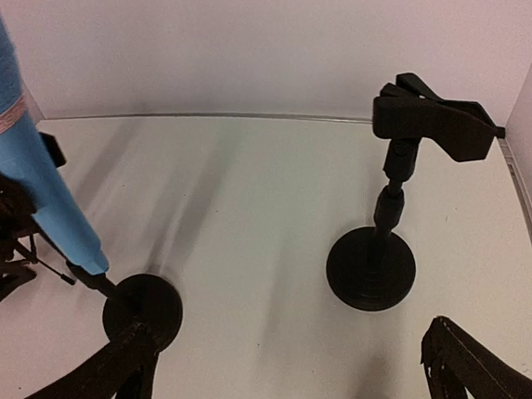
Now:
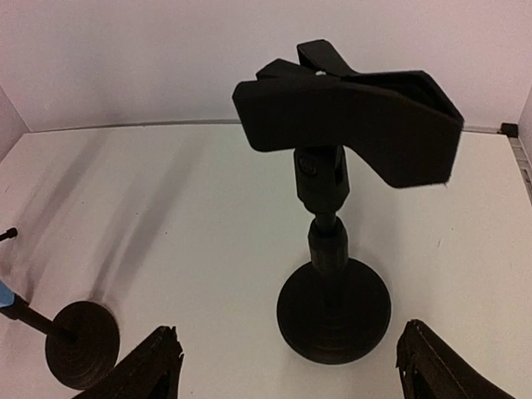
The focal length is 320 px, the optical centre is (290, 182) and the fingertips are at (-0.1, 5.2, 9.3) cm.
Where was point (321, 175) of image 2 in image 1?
[407, 155]
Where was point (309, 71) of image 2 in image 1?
[412, 94]
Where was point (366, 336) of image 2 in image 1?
[397, 288]
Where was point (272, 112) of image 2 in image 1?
[399, 116]
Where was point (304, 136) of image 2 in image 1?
[412, 131]
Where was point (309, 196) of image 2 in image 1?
[395, 168]
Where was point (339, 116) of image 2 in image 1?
[434, 120]
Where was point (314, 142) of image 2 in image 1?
[413, 135]
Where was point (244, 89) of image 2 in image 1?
[383, 100]
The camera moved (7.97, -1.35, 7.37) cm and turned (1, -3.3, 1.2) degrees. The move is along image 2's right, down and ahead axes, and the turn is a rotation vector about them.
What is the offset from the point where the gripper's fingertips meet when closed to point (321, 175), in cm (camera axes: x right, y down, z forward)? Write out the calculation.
Same point in image 1: (407, 155)
Lens distortion: small
Without the rotation = (407, 155) rotated by (-1, 3.3, -1.2) degrees = (428, 157)
Shift in x = 428 - 321 = 107 px
Pixels from centre = 428 - 290 = 138 px
Depth = (focal length * move right - pixels from centre * move ahead) / shift = (320 * 7.97 - 138 * 7.37) / 107 = (2550.4 - 1017.06) / 107 = 1533.34 / 107 = 14.3 cm
Right of the camera = (x - centre x) * depth / focal length = (321 - 290) * 14.3 / 320 = 1.4 cm
Down from the camera = (y - centre y) * depth / focal length = (175 - 182) * 14.3 / 320 = -0.3 cm
Offset = (right, down, depth) - fingertips = (1.4, -0.3, 14.3) - (-0.1, 5.2, 9.3) = (1.5, -5.5, 5.0) cm
Would the fingertips close on that exact spot? no
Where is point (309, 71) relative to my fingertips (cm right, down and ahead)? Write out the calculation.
Same point in image 1: (412, 94)
Lens distortion: too large to triangulate
Depth by eye ≈ 11.4 cm
Right of the camera = (x - centre x) * depth / focal length = (309 - 290) * 11.4 / 320 = 0.7 cm
Down from the camera = (y - centre y) * depth / focal length = (71 - 182) * 11.4 / 320 = -4.0 cm
Offset = (right, down, depth) - fingertips = (0.7, -4.0, 11.4) - (-0.1, 5.2, 9.3) = (0.8, -9.2, 2.1) cm
Would the fingertips close on that exact spot? no
